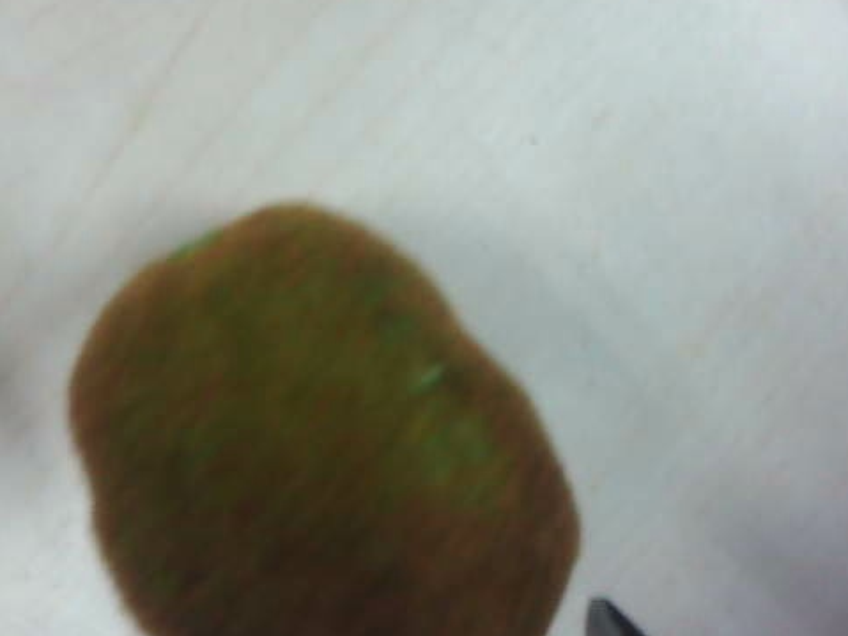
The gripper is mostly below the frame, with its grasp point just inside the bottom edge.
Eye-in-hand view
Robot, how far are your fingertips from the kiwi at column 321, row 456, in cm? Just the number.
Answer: 1.9
